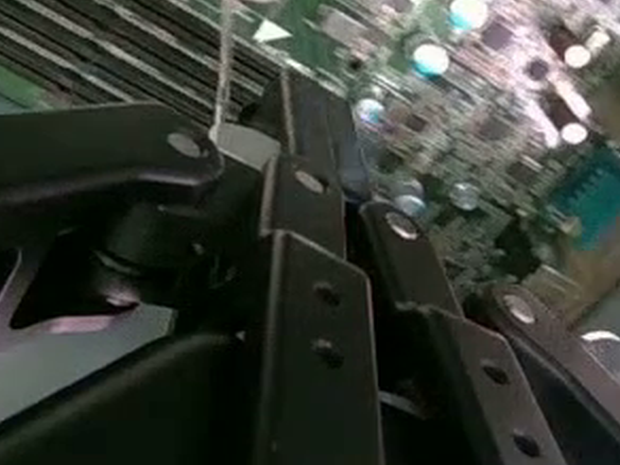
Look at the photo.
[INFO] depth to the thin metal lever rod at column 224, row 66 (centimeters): 21.7
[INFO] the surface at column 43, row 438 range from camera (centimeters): 7.0
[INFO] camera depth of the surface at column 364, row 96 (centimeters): 22.6
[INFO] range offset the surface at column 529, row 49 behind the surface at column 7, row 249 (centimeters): 13.0
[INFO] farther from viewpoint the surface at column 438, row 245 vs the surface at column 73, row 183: surface at column 438, row 245
